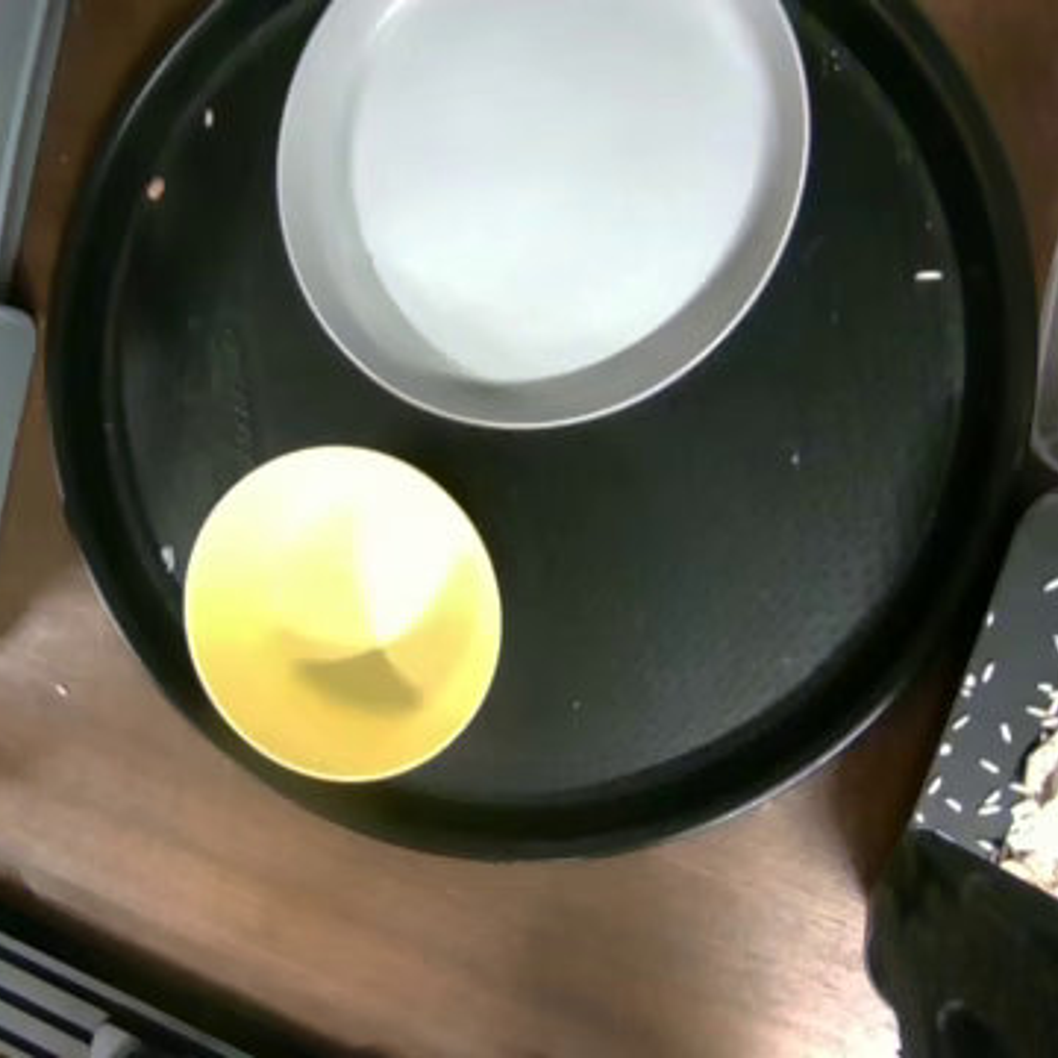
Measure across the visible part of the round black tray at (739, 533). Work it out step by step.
Real size ~ 36.2 cm
Edge pixels: (54, 429), (1024, 429)
Size in the image = 1024 - 54 = 970 px
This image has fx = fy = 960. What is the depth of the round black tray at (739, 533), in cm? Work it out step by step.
Distance from the camera = focal length * real size / size in the image = 960 * 36.2 / 970 = 35.8 cm
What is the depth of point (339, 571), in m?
0.385
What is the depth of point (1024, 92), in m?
0.311
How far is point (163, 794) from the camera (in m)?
0.429
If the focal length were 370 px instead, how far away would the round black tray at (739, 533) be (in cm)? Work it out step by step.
Distance from the camera = focal length * real size / size in the image = 370 * 36.2 / 970 = 13.8 cm
